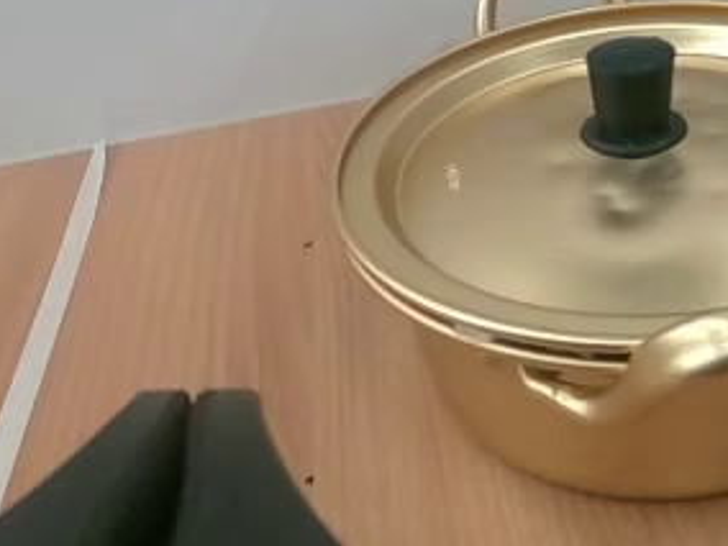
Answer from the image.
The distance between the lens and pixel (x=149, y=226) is 0.431 meters.
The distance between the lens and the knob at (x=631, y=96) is 0.259 meters.
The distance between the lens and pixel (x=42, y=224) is 0.449 meters.
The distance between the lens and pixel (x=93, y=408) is 0.342 meters.
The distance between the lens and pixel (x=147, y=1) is 0.457 meters.
